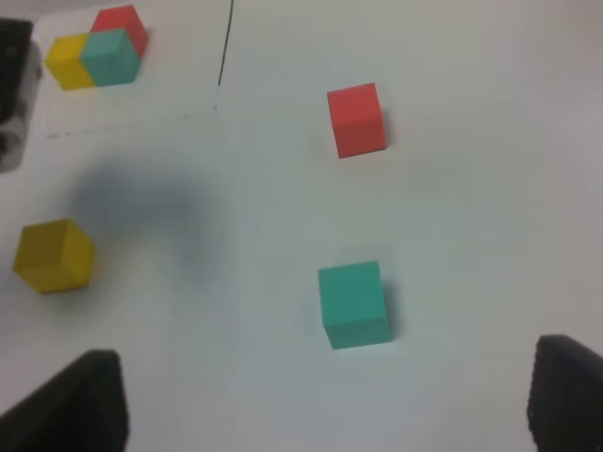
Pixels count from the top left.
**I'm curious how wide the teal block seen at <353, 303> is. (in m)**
0.039

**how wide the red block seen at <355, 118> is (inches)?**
1.6

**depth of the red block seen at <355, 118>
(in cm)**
44.7

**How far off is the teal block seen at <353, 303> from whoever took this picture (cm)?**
34.9

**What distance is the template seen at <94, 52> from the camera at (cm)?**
56.9

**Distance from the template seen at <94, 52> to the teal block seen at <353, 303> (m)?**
0.392

